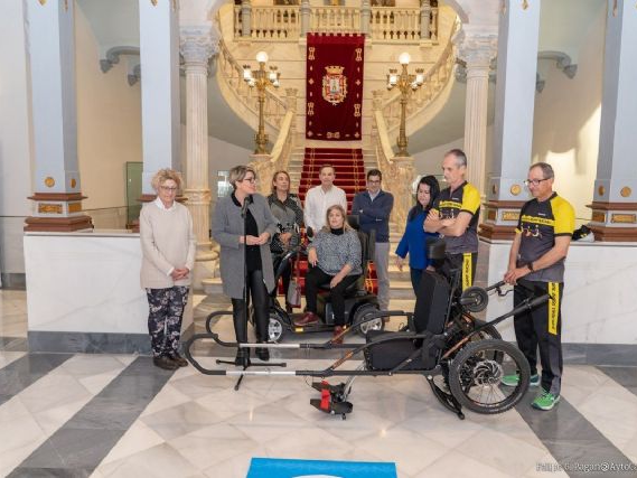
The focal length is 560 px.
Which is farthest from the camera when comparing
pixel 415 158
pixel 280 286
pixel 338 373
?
pixel 415 158

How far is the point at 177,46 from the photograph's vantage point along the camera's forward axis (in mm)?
5716

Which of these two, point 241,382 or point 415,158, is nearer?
point 241,382

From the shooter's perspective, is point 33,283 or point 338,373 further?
point 33,283

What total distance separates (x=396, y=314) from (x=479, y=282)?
156cm

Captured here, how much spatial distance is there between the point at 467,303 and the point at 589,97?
741 centimetres

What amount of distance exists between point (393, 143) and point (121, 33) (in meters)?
6.56

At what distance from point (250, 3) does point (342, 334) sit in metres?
14.2

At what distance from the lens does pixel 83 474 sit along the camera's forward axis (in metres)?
3.24

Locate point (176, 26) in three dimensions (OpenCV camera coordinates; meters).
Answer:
(-1.45, -2.16, 5.68)

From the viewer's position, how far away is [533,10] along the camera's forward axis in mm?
5303

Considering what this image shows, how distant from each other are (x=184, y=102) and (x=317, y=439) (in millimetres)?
9636

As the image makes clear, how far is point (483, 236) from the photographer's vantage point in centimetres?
562

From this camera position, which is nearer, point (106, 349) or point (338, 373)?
point (338, 373)

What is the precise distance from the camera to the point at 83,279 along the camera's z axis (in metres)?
5.41

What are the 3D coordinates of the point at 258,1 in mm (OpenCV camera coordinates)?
(-1856, -7290, 17158)

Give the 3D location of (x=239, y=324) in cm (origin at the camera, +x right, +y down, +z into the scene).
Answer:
(-69, 74, 484)

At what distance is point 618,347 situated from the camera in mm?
5286

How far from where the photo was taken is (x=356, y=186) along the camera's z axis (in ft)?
38.9

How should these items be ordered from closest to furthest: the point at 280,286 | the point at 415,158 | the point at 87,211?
the point at 280,286, the point at 87,211, the point at 415,158

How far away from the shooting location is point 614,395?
4537mm

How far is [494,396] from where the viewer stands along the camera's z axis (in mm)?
4420

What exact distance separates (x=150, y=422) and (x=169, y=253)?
1501 millimetres
